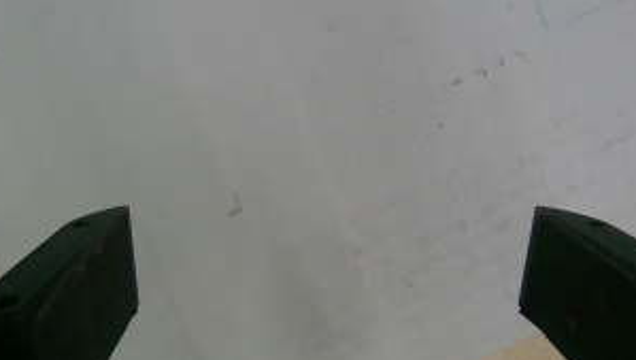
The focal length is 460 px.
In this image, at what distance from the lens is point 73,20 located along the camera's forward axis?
7.12 inches

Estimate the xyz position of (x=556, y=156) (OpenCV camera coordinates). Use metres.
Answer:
(0.106, -0.010, 0.215)

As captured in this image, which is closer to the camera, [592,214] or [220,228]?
[220,228]

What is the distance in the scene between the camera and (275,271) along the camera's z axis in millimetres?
197

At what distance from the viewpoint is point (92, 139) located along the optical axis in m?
0.18

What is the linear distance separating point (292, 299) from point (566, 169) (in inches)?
5.36

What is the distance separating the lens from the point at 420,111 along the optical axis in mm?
205

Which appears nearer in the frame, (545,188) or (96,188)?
(96,188)

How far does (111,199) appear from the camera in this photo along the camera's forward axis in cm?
18.6

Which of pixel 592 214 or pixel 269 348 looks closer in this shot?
pixel 269 348

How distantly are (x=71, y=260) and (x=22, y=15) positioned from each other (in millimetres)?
154

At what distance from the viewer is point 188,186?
19.0 centimetres

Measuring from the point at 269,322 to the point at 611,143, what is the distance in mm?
174

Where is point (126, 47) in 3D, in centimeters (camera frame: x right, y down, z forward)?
(-7.8, -5.4, 18.4)

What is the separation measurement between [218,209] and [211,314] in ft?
0.15

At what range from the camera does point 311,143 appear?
0.20 meters

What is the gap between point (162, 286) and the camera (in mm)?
190

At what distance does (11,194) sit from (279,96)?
11.7 cm

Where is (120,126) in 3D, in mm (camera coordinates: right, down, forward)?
(-81, -22, 185)

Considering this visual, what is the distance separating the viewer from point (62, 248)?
0.07 m

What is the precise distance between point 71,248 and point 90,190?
0.399 feet
